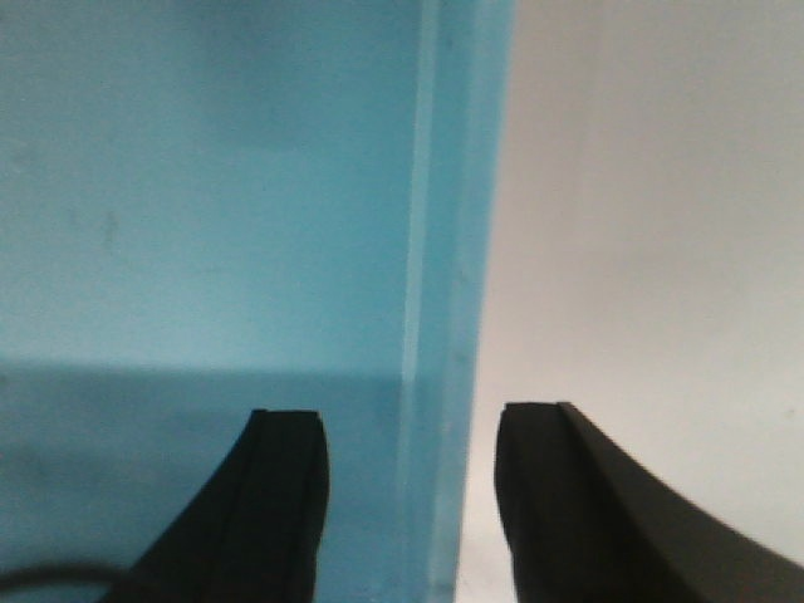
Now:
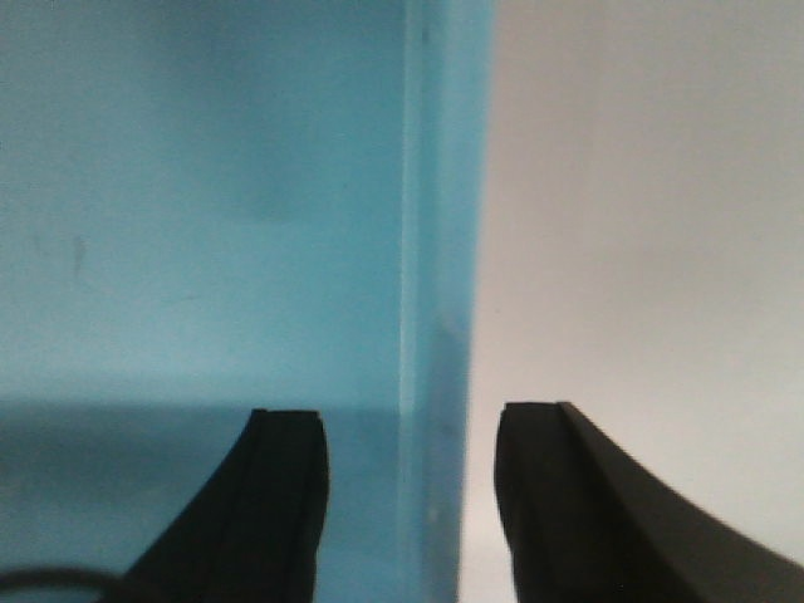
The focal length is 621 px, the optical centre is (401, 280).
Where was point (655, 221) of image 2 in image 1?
[643, 226]
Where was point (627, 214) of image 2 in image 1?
[619, 218]
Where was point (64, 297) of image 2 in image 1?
[100, 282]
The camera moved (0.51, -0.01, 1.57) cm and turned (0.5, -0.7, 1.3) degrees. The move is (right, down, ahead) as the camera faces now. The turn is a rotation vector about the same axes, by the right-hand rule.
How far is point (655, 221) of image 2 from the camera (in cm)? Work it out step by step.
Match in image 1: (643, 226)
Lens distortion: small
With the camera's turn undone = (643, 226) rotated by (-0.5, 0.7, -1.3) degrees = (650, 226)
Disparity in x = 650 − 655 = -5 px, too small to triangulate
Estimated depth ≈ 17.1 cm
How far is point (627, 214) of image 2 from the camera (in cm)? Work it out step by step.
Match in image 1: (619, 218)
Lens distortion: small
With the camera's turn undone = (619, 218) rotated by (-0.5, 0.7, -1.3) degrees = (626, 218)
Disparity in y = 218 − 214 = 4 px, too small to triangulate
Estimated depth ≈ 17.0 cm
